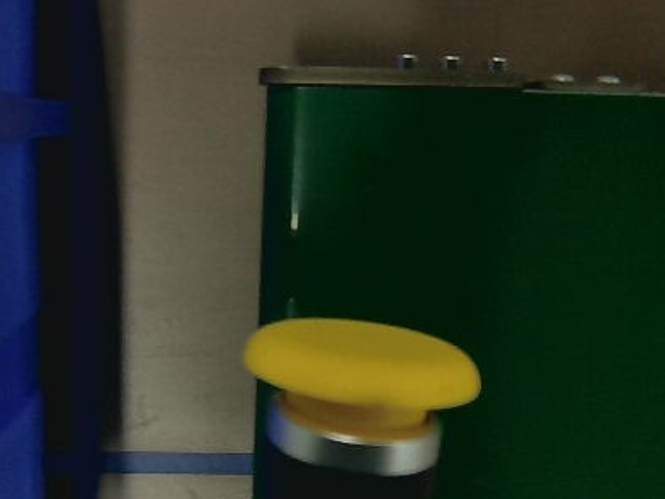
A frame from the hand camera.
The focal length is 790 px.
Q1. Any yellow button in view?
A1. Yes

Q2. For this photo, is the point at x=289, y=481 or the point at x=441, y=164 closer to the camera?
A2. The point at x=289, y=481

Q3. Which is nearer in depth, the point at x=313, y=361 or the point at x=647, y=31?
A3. The point at x=313, y=361

